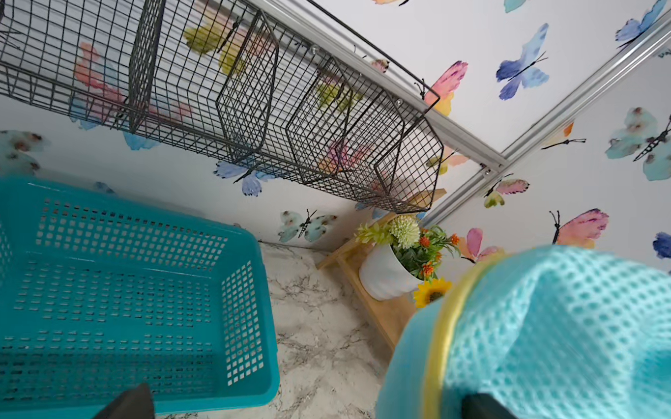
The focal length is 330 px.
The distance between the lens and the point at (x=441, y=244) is 0.696m.
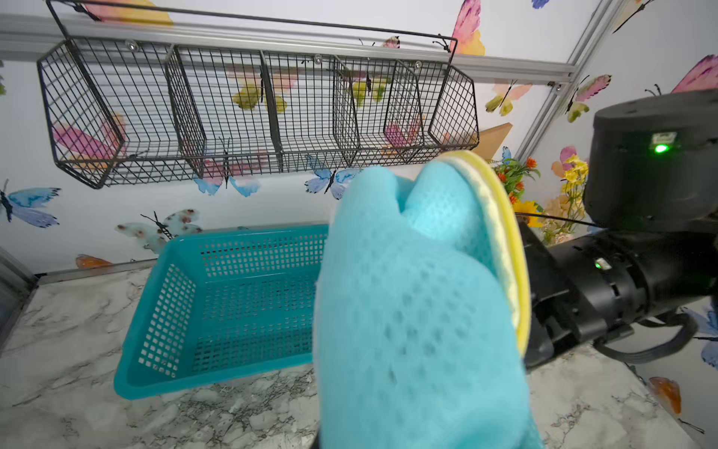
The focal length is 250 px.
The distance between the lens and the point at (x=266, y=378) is 0.432m.
